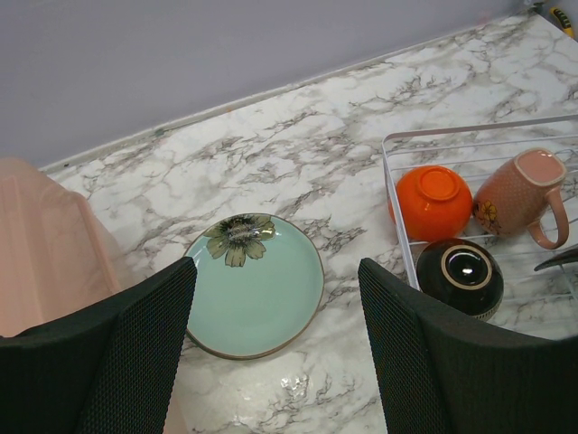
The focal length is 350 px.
Operator: What's the distance between point <264, 358> and point <166, 259>? [m]
Robot: 0.206 meters
Operator: Can you tell me whether point <67, 264> or point <264, 358> is closer to the camera?
Robot: point <67, 264>
Operator: So how far is point <142, 56> from point <67, 264>? [m]
Robot: 0.376 meters
Operator: Estimate the distance that separates point <396, 391> and point <218, 164>. [m]
Robot: 0.550 meters
Operator: Of point <218, 164> and point <508, 255>, which sits deeper in the scene?
Robot: point <218, 164>
Operator: the depth at point <166, 259>? [m]
Robot: 0.525 meters
Operator: How much distance separates the camera from point <142, 56>? [m]
Robot: 0.556 meters
Operator: Point <396, 391> — depth? [m]
Robot: 0.099 meters
